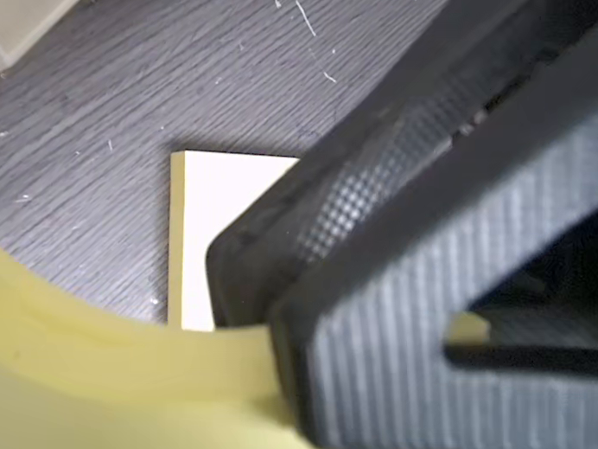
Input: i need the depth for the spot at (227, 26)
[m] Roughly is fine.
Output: It's roughly 0.23 m from the lens.
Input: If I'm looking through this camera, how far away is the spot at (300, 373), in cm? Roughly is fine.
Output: I'd say 6 cm.
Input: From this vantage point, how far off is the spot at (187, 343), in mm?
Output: Estimated at 65 mm.
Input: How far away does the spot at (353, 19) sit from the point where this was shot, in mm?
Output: Around 274 mm.
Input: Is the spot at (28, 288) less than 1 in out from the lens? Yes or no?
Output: no
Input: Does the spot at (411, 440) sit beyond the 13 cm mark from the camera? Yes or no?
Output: no
